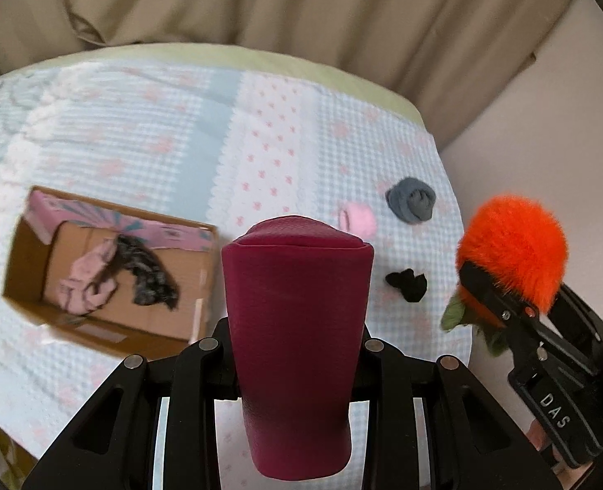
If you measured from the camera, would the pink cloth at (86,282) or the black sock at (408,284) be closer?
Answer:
the pink cloth
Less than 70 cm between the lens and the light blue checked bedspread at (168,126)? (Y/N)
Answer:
Y
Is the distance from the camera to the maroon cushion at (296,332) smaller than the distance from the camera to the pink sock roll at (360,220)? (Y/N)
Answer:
Y
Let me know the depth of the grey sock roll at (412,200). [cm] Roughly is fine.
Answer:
42 cm
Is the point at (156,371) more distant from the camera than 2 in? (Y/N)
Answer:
Y
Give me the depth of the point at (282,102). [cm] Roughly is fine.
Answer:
49 cm
